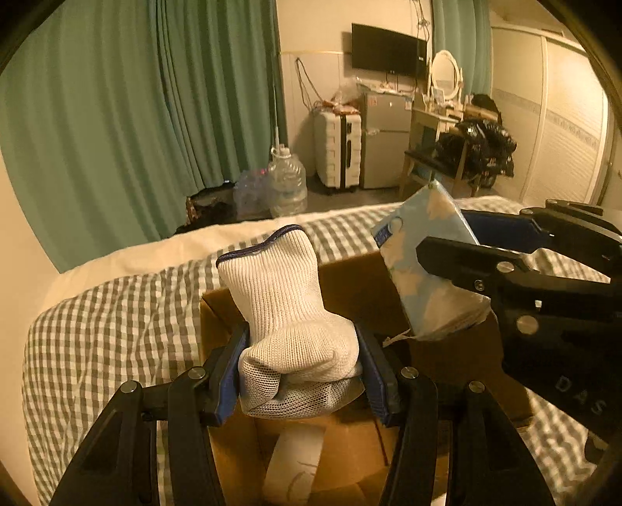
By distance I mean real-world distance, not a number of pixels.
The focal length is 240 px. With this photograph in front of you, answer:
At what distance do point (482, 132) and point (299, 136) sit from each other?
4.240 feet

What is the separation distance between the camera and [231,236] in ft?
1.398

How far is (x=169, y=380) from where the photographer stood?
0.191 meters

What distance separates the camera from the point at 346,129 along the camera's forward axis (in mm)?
1288

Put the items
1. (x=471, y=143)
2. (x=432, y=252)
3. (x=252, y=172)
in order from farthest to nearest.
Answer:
(x=252, y=172) → (x=471, y=143) → (x=432, y=252)

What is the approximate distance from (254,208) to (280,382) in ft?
4.959

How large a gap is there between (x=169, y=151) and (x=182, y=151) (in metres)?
0.151

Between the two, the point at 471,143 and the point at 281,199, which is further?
the point at 281,199

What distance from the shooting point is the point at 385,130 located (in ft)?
4.374

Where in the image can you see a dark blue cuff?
[278,235]

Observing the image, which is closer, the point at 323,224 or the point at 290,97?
the point at 323,224

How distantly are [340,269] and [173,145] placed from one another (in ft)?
5.711

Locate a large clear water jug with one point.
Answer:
(287, 182)

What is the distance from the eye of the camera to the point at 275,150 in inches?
49.90

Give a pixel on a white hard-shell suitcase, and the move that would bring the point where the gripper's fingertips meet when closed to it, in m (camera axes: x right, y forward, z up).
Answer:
[336,150], offset (0.220, 1.254, 0.783)

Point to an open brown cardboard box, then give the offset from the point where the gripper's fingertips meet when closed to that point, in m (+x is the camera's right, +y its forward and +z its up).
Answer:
[350, 283], offset (0.037, 0.050, 0.022)

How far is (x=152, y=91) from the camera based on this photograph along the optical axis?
0.998m

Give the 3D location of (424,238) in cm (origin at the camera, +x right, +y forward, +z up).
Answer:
(5.3, 9.3, 1.2)

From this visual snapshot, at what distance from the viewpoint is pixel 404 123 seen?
1313 millimetres

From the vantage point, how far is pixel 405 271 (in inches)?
3.82

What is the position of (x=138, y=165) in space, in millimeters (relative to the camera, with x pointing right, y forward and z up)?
(-837, 933, 523)
